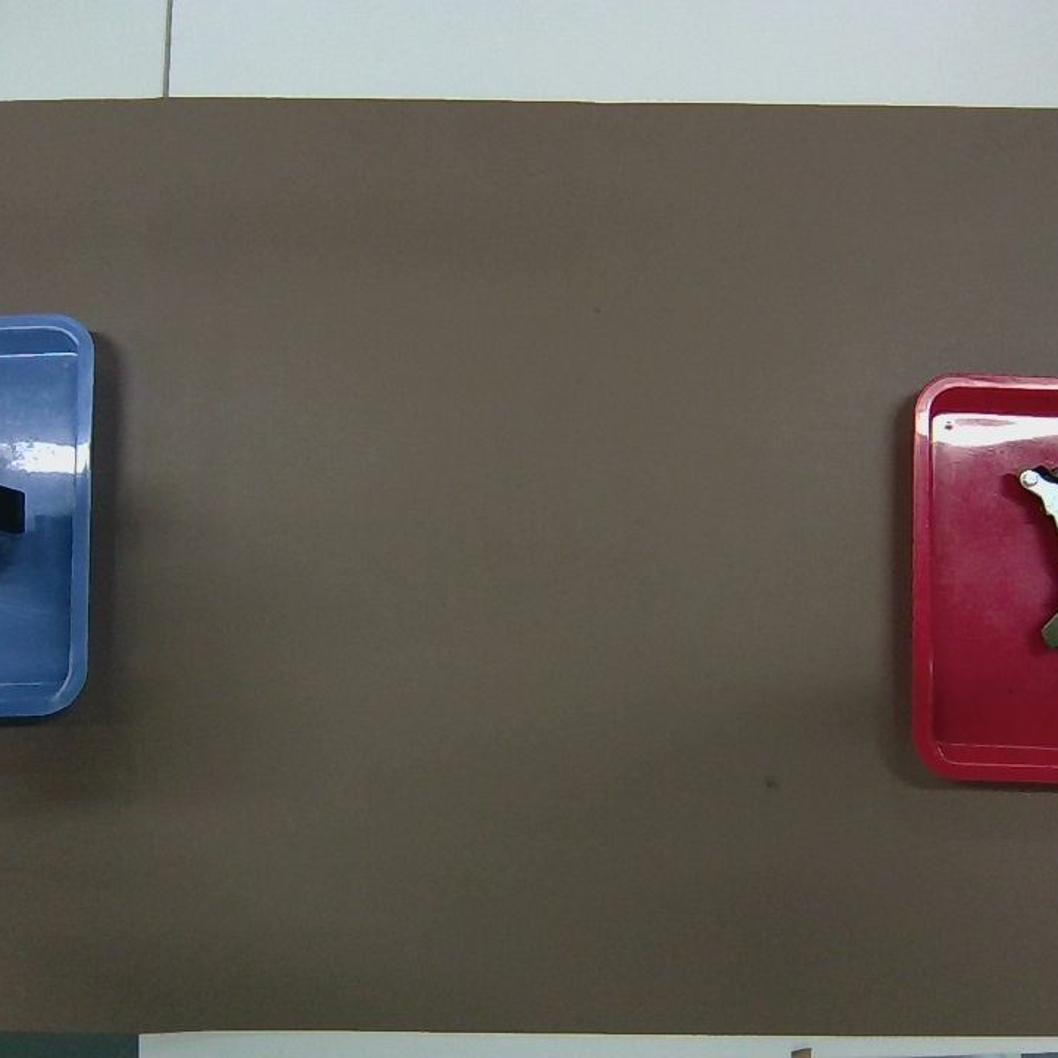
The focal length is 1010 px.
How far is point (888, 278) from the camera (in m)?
0.88
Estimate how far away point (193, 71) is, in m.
0.90
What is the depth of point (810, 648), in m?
0.84
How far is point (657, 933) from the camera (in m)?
0.82
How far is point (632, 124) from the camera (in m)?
0.89
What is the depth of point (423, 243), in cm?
88.5
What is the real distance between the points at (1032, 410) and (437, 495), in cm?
51.1
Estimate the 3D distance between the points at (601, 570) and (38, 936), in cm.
54.3
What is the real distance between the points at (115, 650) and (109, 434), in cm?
18.3
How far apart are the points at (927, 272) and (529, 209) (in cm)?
35.4
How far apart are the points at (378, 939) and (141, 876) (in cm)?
19.8
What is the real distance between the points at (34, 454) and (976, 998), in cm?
90.1
